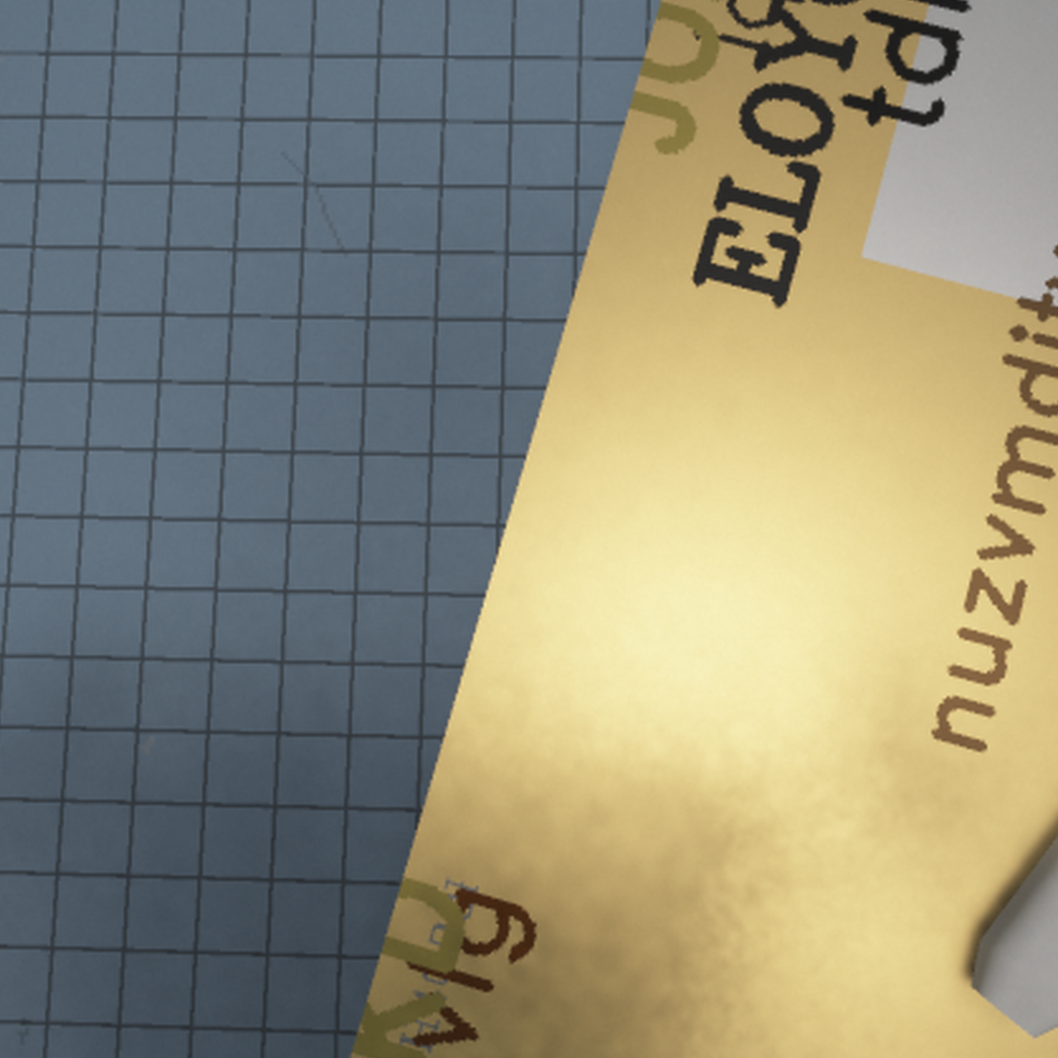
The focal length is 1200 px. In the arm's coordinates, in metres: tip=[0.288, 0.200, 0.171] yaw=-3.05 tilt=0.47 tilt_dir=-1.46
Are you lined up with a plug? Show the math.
Plug: pixel (1039, 920)
Going straight down, the gripper lands at: (541, 761)
Gap right in the picture ~ 0.069 m
Gap up in the picture ~ -0.022 m
Picture right, in the arm's axes = (cos(yaw), sin(yaw)) = (cos(-3.05), sin(-3.05)) = (-0.996, -0.091)
Picture up, in the arm's axes = (-sin(yaw), cos(yaw)) = (0.091, -0.996)
Move = gap right * picture right + gap up * picture up = 0.069 * (-0.996, -0.091) + (-0.022) * (0.091, -0.996) = (-0.071, 0.016) m
New position = tip + move = (0.288, 0.200) + (-0.071, 0.016) = (0.217, 0.216) m
Length of the move = sqrt((-0.071)**2 + 0.016**2) = 0.073 m
Lined up (within 0.02 m)? 0.073 >= 0.02, so no
